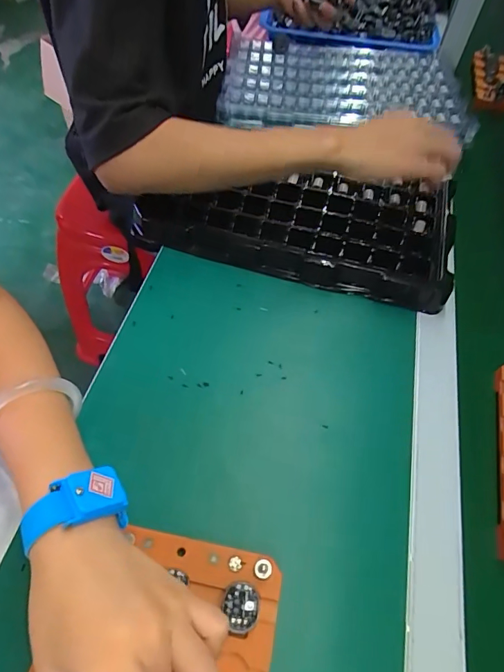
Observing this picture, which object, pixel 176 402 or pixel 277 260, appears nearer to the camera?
pixel 176 402

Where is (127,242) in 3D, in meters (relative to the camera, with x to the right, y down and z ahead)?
(-0.234, -0.176, 0.817)

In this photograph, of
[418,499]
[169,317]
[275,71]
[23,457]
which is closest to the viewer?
[23,457]

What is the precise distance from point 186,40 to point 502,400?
0.544m

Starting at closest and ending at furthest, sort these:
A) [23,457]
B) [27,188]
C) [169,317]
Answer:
[23,457] → [169,317] → [27,188]

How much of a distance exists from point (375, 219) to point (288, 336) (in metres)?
0.189

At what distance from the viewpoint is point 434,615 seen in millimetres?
316

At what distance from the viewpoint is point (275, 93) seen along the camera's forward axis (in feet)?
2.113

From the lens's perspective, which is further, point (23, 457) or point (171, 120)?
point (171, 120)

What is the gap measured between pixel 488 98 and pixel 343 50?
27.0 cm

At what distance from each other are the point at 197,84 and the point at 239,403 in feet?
1.531

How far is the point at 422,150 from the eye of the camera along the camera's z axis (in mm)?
437

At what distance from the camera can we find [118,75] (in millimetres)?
372

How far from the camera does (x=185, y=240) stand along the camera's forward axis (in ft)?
1.627

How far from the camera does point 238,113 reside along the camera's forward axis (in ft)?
1.986

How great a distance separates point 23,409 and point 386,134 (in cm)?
42.5

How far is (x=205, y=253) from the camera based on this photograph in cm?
49.9

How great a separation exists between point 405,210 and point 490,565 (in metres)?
0.386

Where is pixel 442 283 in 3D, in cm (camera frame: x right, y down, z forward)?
(19.8, -5.5, 44.9)

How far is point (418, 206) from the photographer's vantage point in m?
0.522

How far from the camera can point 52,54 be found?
52.24 inches

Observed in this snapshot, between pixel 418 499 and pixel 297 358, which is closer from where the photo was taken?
pixel 418 499

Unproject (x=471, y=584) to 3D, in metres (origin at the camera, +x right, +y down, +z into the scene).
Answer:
(0.202, 0.228, 0.398)
